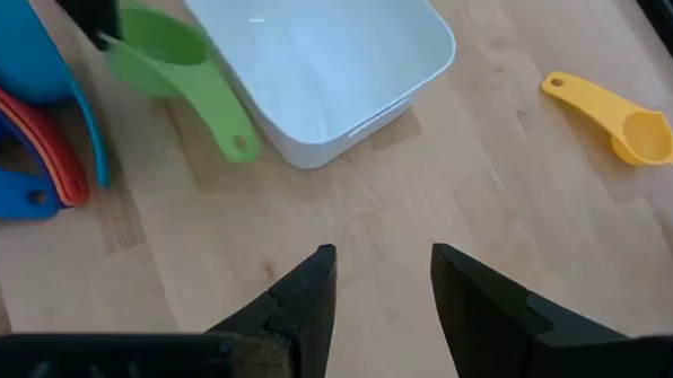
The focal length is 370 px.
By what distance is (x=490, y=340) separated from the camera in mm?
69

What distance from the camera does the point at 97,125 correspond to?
28.0 centimetres

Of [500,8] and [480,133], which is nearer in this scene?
[480,133]

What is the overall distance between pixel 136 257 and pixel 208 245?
0.163 feet

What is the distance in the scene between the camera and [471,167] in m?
0.311

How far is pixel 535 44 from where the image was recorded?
35.5 centimetres

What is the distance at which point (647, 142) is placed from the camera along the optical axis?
31.8 cm

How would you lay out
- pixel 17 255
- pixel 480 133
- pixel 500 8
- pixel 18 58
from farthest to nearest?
1. pixel 500 8
2. pixel 480 133
3. pixel 17 255
4. pixel 18 58

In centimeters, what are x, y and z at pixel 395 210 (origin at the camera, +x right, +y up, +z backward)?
(4.8, -1.7, -29.3)

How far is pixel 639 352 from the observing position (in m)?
0.037

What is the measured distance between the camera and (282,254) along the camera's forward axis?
27.4 centimetres

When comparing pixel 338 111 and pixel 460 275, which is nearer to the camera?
pixel 460 275

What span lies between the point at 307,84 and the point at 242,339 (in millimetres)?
290

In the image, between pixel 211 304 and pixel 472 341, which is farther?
pixel 211 304

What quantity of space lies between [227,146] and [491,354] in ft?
0.614

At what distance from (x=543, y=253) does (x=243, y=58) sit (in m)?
0.298

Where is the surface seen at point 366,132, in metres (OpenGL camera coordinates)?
(0.023, 0.043, -0.280)

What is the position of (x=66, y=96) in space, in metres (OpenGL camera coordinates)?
(-0.191, 0.065, -0.263)

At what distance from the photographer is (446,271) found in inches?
3.54

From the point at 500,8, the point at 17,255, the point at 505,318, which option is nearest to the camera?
the point at 505,318

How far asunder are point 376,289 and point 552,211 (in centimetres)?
17.2

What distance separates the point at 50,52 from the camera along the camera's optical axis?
24.1cm

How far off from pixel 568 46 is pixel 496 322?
1.294 ft
